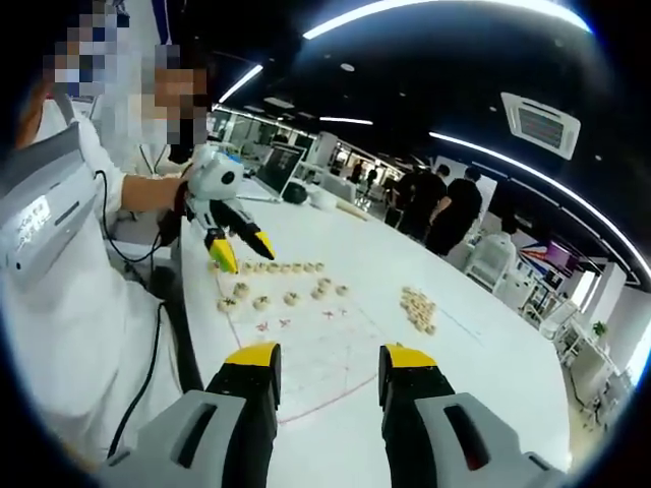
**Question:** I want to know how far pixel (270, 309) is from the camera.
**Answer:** 0.325 m.

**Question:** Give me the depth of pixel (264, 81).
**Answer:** 3.556 m.

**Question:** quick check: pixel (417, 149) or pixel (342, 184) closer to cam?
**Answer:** Pixel (342, 184).

